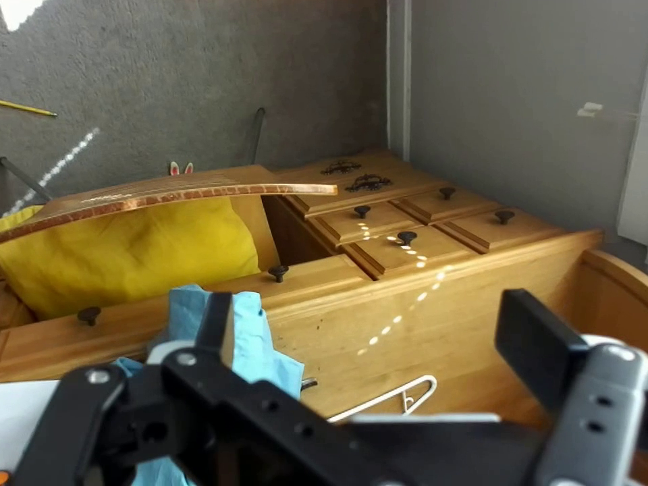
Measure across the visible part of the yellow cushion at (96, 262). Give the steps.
Real size ≈ 39.7 cm
Edges: (7, 282), (247, 230)
Size in the image = √((247 - 7)² + (282 - 230)²) = 246 px
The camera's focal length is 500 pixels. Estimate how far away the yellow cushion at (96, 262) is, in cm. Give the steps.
Depth = focal length × real size / size in the image = 500 × 39.7 / 246 = 80.7 cm
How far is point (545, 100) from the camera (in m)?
0.822
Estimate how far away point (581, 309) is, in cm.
78.2
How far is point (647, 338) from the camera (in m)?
0.678
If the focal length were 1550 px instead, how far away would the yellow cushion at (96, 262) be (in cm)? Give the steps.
Depth = focal length × real size / size in the image = 1550 × 39.7 / 246 = 250.1 cm
